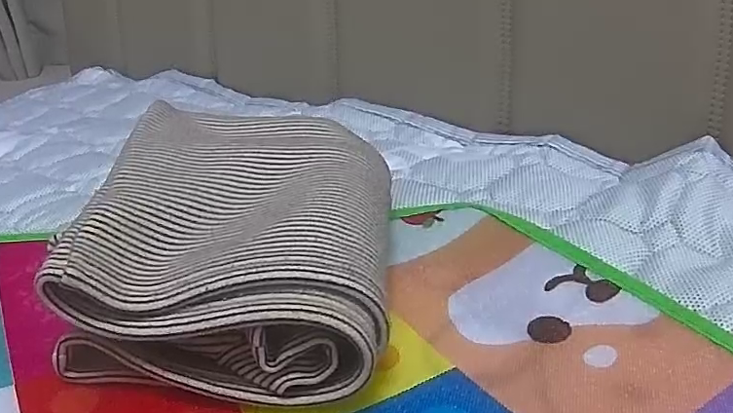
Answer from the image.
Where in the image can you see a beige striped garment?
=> column 224, row 276
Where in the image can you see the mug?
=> Mug not visible.
